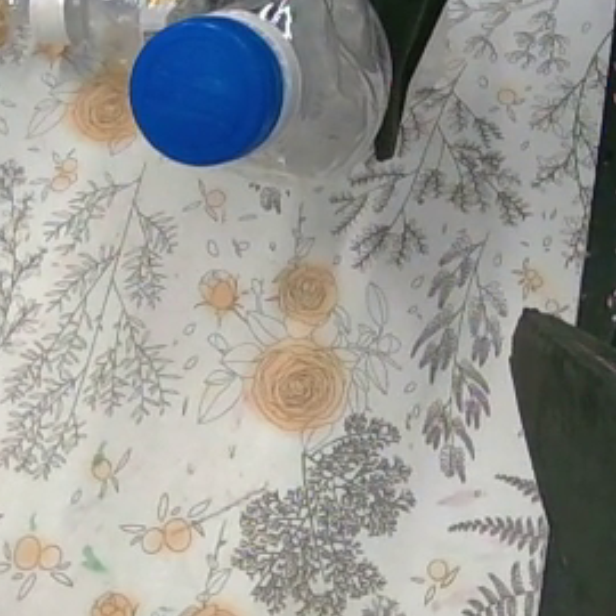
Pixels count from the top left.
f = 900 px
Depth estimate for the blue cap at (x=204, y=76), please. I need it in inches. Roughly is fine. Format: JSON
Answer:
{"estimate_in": 7}
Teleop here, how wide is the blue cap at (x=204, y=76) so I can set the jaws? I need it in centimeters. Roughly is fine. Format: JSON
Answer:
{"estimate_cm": 3}
